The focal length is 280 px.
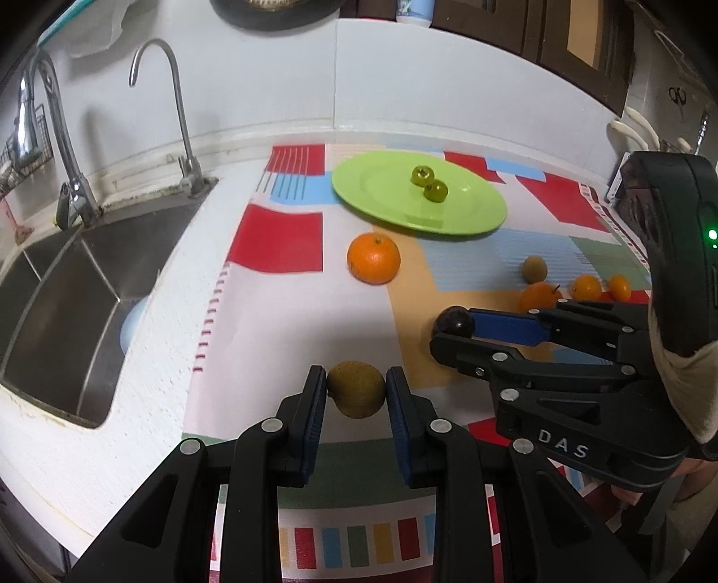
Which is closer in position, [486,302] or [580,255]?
[486,302]

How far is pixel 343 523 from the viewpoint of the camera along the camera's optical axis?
10.8 centimetres

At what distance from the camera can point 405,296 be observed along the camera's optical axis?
20.9cm

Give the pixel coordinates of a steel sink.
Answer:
(50, 287)

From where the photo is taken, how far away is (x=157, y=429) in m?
0.129

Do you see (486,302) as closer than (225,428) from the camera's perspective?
No

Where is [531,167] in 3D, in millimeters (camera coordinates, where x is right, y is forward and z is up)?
(360, 429, 281)

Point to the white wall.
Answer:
(404, 81)

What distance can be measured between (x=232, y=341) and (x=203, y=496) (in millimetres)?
128

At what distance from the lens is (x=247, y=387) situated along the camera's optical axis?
6.00 inches

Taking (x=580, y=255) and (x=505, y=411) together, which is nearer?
(x=505, y=411)

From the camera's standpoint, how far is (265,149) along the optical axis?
0.390 m

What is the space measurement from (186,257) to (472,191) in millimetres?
352

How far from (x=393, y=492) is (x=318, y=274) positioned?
16.5cm

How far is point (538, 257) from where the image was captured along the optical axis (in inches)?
8.58

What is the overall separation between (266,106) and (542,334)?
1.547 ft

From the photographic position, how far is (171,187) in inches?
14.13

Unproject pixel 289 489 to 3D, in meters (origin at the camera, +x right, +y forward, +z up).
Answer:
(-0.035, 0.118, -0.097)

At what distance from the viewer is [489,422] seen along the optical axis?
14.6cm

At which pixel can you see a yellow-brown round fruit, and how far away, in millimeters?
(356, 389), 108 millimeters
